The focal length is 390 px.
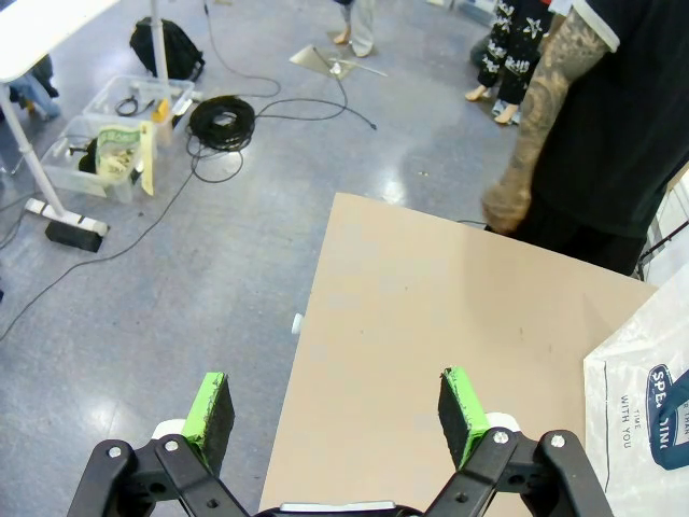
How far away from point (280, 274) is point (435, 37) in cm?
262.1

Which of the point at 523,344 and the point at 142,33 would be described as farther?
the point at 142,33

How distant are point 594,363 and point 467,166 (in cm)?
171.6

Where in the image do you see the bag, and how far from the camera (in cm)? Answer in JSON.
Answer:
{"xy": [646, 400], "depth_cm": 42.0}

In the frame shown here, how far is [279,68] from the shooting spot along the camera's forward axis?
7.342 feet

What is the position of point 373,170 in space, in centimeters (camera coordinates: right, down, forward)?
(10.5, -54.7, 190.3)

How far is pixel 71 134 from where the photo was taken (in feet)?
5.515

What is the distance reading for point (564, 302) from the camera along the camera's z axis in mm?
599

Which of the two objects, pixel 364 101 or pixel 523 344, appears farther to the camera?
pixel 364 101

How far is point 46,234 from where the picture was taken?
4.728 feet

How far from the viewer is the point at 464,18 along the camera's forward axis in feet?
10.628

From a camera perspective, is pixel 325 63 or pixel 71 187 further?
pixel 325 63

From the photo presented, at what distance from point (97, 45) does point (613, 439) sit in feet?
12.068

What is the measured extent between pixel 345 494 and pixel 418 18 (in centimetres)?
375.0

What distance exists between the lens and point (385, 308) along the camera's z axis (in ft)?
1.769

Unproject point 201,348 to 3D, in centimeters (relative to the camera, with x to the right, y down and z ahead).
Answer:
(-56.3, 25.9, 136.6)

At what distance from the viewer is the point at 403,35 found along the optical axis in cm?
273.6

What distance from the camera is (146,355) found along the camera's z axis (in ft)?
4.324
